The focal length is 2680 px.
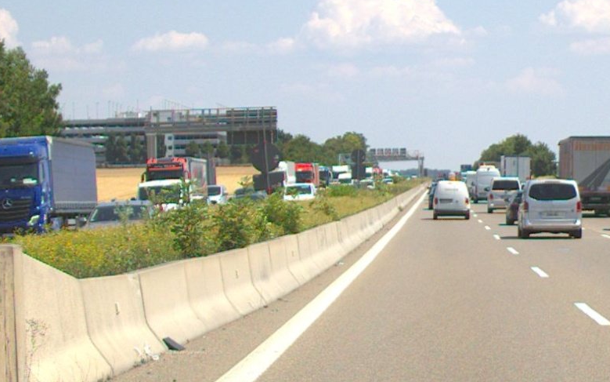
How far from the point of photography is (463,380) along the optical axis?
71.4 ft

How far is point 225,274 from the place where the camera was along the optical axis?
3020cm

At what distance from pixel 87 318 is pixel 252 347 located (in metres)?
5.94

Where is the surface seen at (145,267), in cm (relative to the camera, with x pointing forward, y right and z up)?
(2736, -162, -77)

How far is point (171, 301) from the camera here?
2564cm

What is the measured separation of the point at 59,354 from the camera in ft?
62.1

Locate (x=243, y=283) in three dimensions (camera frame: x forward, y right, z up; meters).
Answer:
(31.96, -0.73, -1.09)

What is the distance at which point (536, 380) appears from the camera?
2175cm

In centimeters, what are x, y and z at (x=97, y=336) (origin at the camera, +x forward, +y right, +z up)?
(2092, -161, -112)

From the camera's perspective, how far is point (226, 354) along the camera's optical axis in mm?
25156

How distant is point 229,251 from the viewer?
31.7m

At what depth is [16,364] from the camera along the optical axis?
16.1 meters

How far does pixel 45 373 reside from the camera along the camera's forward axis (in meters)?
17.2
